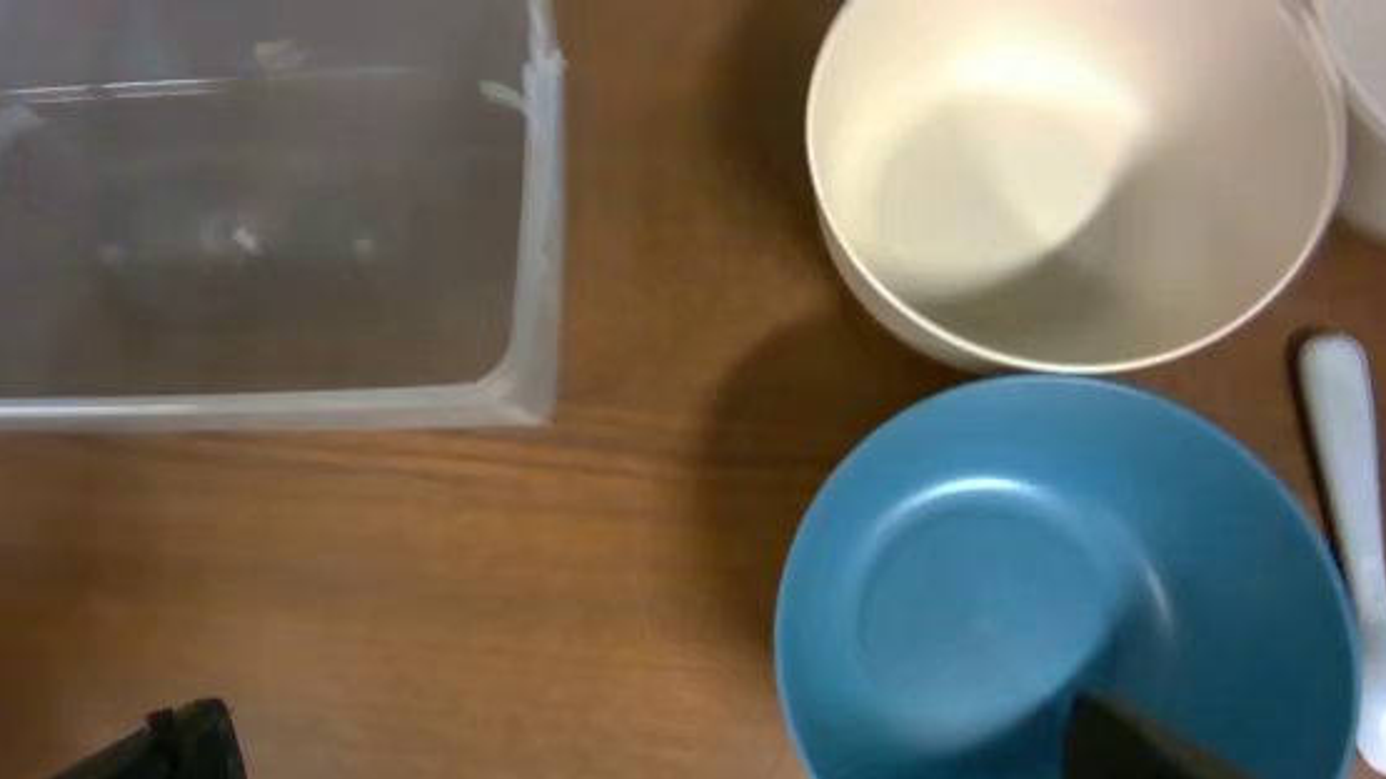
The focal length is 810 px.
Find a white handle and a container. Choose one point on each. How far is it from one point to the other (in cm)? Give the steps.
White handle: pixel (1339, 398), depth ≈ 29.8 cm
Container: pixel (201, 208), depth ≈ 36.1 cm
Difference across the image ≈ 46.5 cm
Depth difference = 36.1 - 29.8 = 6.3 cm
Straight-line distance = sqrt(difference across the image^2 + depth difference^2) = sqrt(46.5^2 + 6.3^2) = 46.9 cm
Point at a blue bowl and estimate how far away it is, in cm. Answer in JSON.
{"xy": [1055, 548], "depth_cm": 30.4}
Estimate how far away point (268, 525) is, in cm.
33.6
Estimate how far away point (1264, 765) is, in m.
0.247
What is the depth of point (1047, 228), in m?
0.323
